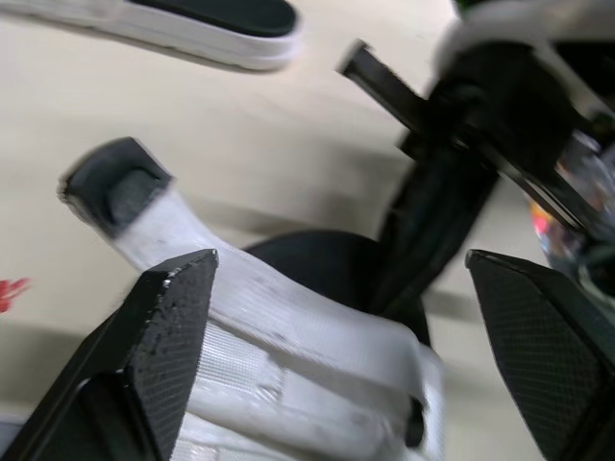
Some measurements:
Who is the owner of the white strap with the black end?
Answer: The photo cannot tell.
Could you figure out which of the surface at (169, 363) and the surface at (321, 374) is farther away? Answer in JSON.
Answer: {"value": "surface at (321, 374)"}
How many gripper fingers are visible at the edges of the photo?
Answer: There are two gripper fingers visible.
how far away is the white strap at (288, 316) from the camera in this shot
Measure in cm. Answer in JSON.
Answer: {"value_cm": 12.1}
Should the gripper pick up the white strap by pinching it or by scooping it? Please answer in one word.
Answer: Pinching
